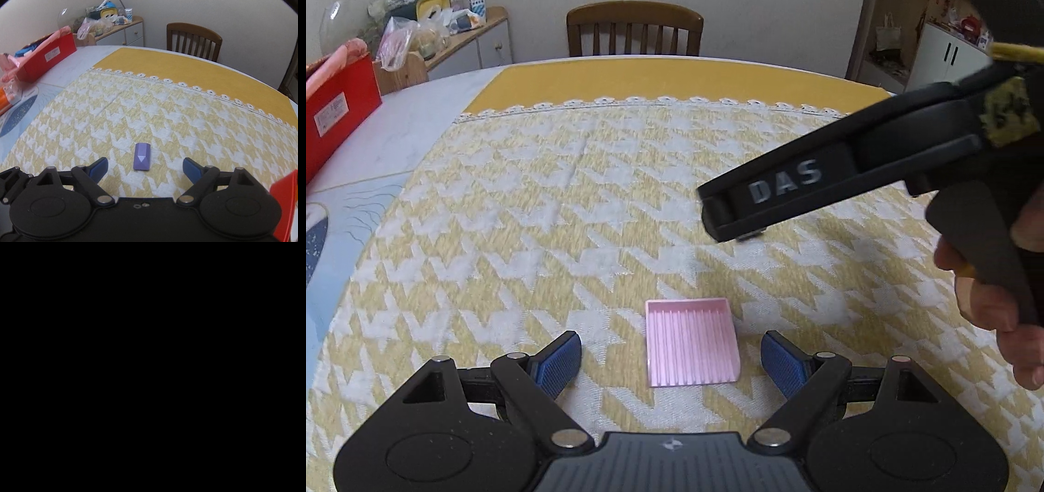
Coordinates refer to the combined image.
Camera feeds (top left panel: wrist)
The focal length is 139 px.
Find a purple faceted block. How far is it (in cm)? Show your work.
Location: (142, 156)
Edge pixels: (141, 170), (143, 143)
Apparent size = √((143 − 141)² + (170 − 143)²) = 27 px
True size ≈ 3.8 cm
Distance from the camera = focal length × true size ÷ apparent size = 139 × 3.8 ÷ 27 = 19.6 cm
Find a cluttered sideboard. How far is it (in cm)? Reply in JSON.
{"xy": [115, 28], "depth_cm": 70.2}
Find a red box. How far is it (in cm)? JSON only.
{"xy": [46, 55], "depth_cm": 39.9}
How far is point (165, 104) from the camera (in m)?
0.266
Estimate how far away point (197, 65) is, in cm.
36.8
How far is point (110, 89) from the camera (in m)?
0.306
